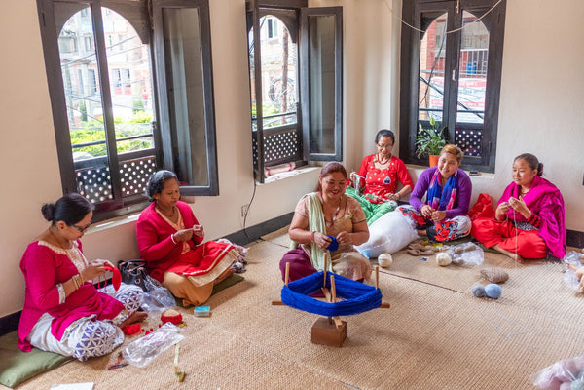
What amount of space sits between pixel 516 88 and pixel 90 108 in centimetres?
355

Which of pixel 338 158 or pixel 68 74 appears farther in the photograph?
pixel 338 158

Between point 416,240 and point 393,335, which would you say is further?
point 416,240

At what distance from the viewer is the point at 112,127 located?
3.75m

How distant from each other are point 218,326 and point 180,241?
0.71 m

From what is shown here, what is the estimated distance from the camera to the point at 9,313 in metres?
3.30

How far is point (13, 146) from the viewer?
10.5 feet

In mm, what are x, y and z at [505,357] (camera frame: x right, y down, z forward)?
(1172, 889, 2941)

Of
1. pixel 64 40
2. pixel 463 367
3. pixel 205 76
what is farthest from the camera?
pixel 205 76

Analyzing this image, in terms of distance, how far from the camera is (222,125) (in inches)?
177

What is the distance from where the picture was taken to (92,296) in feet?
10.5

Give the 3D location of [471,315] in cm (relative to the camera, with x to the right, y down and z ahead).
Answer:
(115, 77, 343)

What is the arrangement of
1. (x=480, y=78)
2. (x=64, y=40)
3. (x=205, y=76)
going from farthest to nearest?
(x=480, y=78), (x=205, y=76), (x=64, y=40)

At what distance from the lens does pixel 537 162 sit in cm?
441

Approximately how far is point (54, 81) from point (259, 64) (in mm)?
1739

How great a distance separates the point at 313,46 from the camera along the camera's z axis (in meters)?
5.24

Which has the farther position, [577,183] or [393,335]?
[577,183]

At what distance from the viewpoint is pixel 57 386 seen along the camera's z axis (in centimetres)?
275

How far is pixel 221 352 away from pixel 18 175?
5.29 feet

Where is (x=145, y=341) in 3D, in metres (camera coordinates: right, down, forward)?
(-0.85, 0.85, 3.12)

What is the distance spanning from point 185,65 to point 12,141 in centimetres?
146

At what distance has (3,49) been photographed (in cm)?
306

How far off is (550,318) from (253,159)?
2677 millimetres
